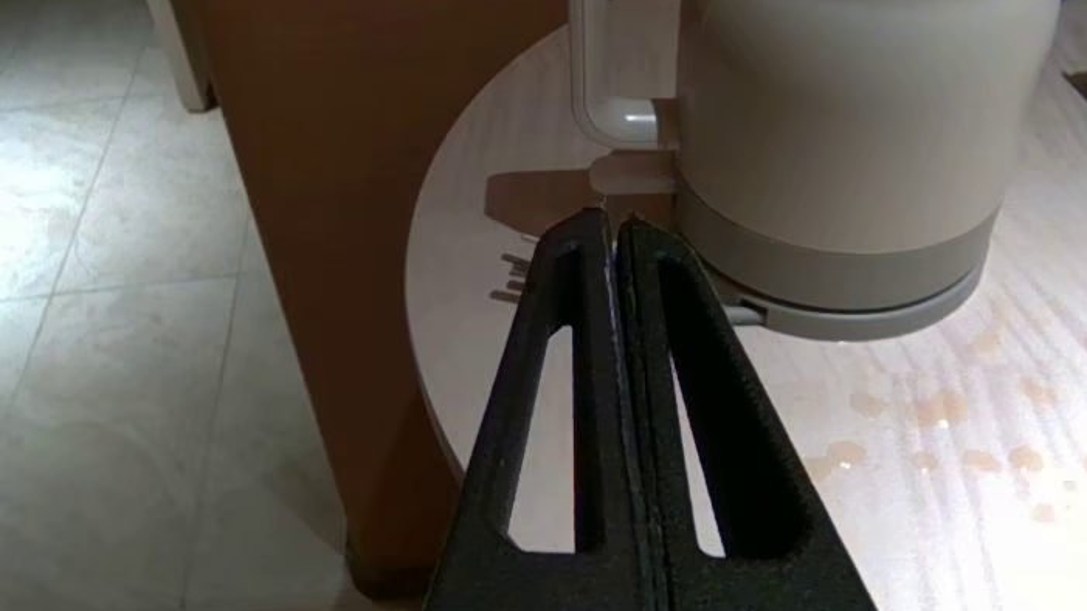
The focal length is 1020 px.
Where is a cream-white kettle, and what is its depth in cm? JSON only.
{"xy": [869, 0], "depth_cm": 36.1}
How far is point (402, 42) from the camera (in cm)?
76.7
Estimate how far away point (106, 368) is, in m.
1.553
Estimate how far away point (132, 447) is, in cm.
144.0
